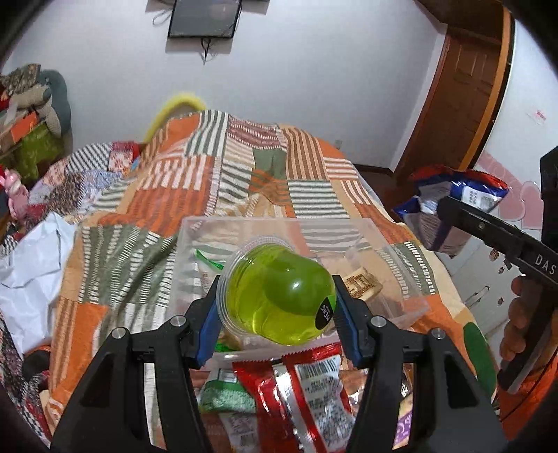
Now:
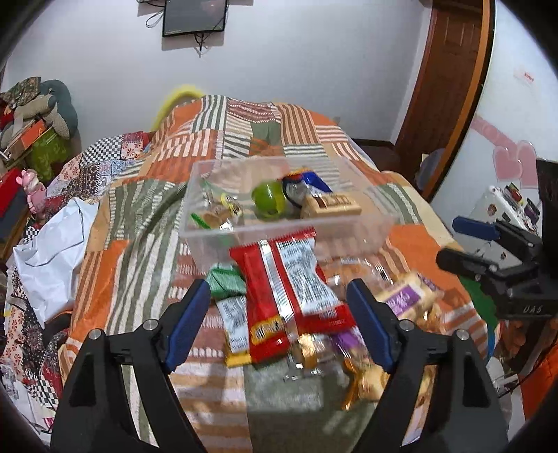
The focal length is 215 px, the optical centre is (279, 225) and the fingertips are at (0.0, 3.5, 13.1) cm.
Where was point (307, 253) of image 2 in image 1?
[334, 383]
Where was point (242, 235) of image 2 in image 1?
[249, 354]
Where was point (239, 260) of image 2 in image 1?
[246, 383]
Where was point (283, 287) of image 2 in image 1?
[306, 429]
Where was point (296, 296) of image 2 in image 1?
[323, 440]
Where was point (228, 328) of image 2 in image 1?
[235, 445]
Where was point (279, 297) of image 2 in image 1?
[301, 439]
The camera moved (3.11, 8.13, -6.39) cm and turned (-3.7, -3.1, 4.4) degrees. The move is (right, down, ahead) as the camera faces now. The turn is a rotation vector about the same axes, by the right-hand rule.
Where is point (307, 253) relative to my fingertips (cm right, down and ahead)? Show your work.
Match in image 1: (334, 383)
Lens distortion: too large to triangulate
Depth by eye ≈ 19.2 cm
Right of the camera = (x − centre x) × depth ÷ focal length = (307 − 279) × 19.2 ÷ 215 = 2.5 cm
Down from the camera = (y − centre y) × depth ÷ focal length = (253 − 225) × 19.2 ÷ 215 = 2.5 cm
From the fingertips = (right, down, depth) − fingertips = (2.5, 2.5, 19.2) − (0.0, 3.5, 13.1) = (2.5, -1.0, 6.1) cm
Would the fingertips close on that exact spot? no
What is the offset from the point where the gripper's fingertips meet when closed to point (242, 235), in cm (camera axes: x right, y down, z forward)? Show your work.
Match in image 1: (249, 354)
Lens distortion: too large to triangulate
Depth by eye ≈ 20.9 cm
Right of the camera = (x − centre x) × depth ÷ focal length = (242 − 279) × 20.9 ÷ 215 = -3.6 cm
Down from the camera = (y − centre y) × depth ÷ focal length = (235 − 225) × 20.9 ÷ 215 = 1.0 cm
From the fingertips = (right, down, depth) − fingertips = (-3.6, 1.0, 20.9) − (0.0, 3.5, 13.1) = (-3.6, -2.5, 7.8) cm
Would the fingertips close on that exact spot? no
